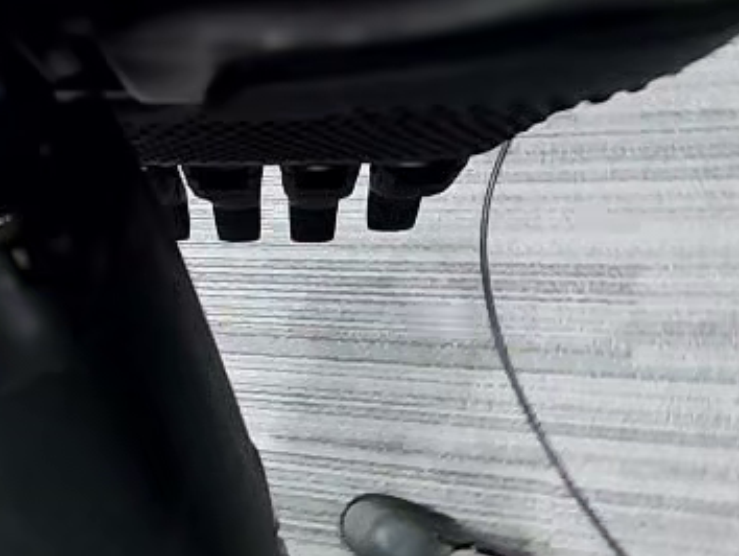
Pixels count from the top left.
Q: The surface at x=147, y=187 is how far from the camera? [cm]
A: ~6.3 cm
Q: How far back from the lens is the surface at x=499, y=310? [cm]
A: ~62.6 cm
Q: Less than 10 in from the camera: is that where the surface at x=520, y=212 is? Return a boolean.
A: false
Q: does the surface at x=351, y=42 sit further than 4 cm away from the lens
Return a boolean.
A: true
